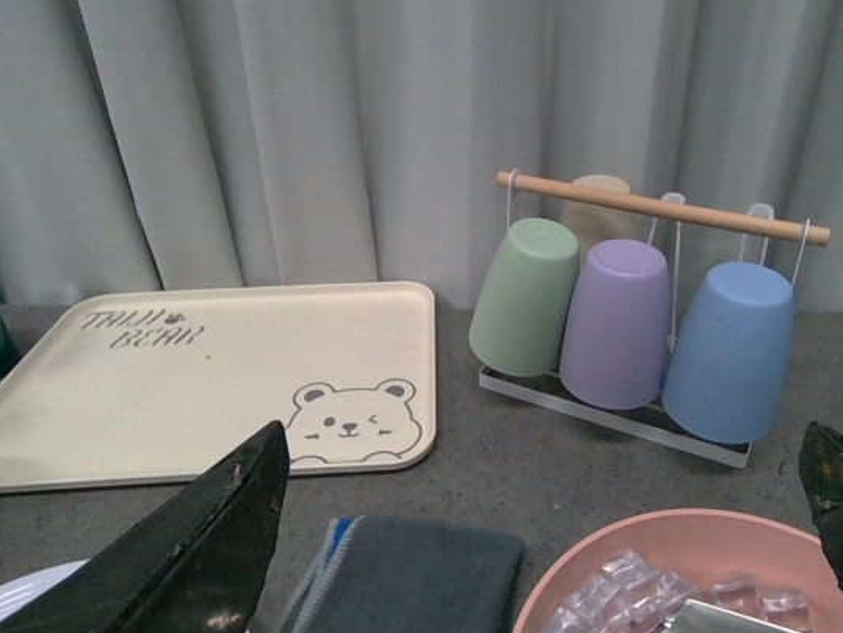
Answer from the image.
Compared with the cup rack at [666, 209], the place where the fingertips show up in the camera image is lower.
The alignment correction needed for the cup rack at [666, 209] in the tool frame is 13.5 cm right and 11.2 cm down.
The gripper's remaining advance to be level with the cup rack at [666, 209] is 37.5 cm.
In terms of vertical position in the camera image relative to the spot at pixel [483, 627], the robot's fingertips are further up.
